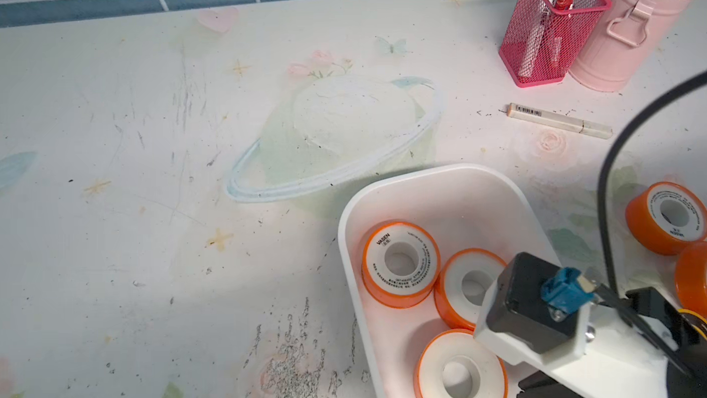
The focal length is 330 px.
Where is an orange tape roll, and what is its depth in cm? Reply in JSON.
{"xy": [666, 215], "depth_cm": 35.2}
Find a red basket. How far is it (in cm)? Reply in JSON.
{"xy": [546, 34], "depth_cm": 39.1}
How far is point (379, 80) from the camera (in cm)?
42.6
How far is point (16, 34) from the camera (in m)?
0.412
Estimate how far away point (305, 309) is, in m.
0.303
